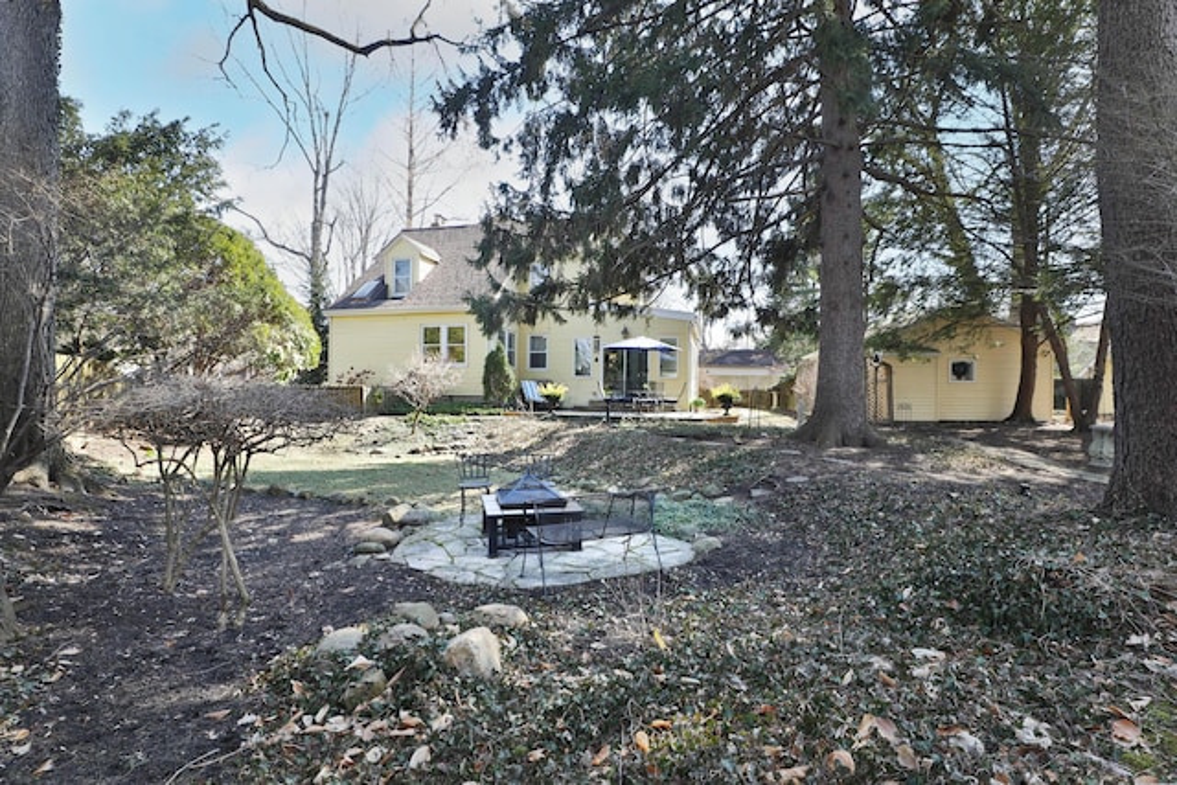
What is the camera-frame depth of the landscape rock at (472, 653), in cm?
311.7
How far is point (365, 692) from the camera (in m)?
2.92
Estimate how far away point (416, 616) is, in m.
3.84
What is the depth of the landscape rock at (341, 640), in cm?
336.7
